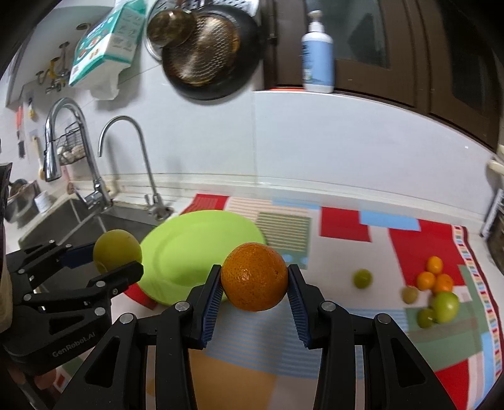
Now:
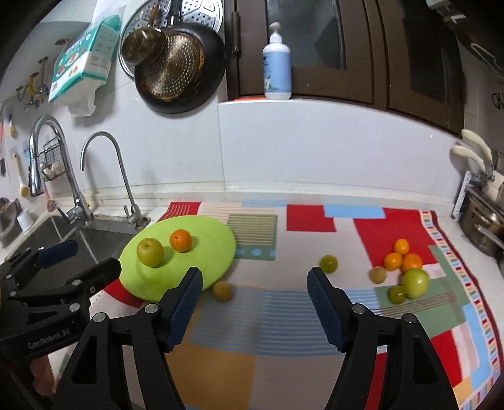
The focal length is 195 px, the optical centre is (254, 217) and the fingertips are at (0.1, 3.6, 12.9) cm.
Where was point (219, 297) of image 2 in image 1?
[243, 306]
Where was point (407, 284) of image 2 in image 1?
[437, 308]
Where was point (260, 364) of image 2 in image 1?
[280, 385]
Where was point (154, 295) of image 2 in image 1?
[170, 297]
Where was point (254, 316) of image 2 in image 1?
[279, 331]
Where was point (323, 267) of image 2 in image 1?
[356, 281]
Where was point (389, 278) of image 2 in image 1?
[420, 300]
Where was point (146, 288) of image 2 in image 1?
[162, 288]
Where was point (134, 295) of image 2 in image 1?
[149, 296]
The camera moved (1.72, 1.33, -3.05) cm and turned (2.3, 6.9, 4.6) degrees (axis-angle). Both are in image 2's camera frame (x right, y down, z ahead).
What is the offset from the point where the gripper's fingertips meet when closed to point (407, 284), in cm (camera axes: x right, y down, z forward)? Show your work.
Match in image 1: (437, 308)
Lens distortion: too large to triangulate
Depth ≈ 20.8 cm
Right of the camera ≈ 22.5 cm
Down from the camera ≈ 9.9 cm
From the fingertips = (right, down, depth) − fingertips = (22.5, 9.9, 20.8) − (0.1, 3.6, 12.9) = (22.4, 6.3, 7.9) cm
If I closed now, would that point be between the fingertips? no
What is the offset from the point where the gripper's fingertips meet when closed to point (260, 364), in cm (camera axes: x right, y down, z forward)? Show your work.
Match in image 1: (280, 385)
Lens distortion: too large to triangulate
Depth ≈ 17.1 cm
Right of the camera ≈ 0.6 cm
Down from the camera ≈ 16.4 cm
From the fingertips = (right, down, depth) − fingertips = (0.6, 16.4, 17.1) − (0.1, 3.6, 12.9) = (0.5, 12.8, 4.2) cm
If I closed now, would that point be between the fingertips? no
